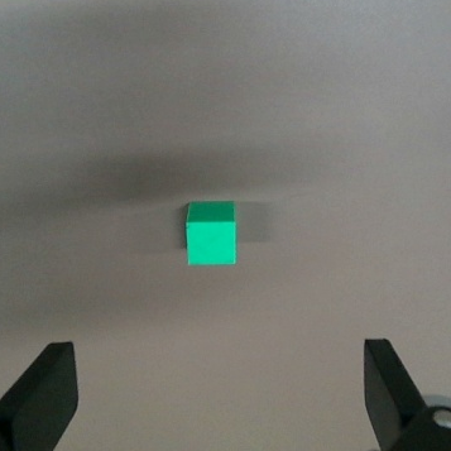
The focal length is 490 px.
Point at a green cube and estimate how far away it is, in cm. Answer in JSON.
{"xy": [212, 219], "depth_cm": 35.1}
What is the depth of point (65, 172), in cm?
36.3
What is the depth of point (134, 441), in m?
0.465
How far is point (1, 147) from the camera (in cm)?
35.5
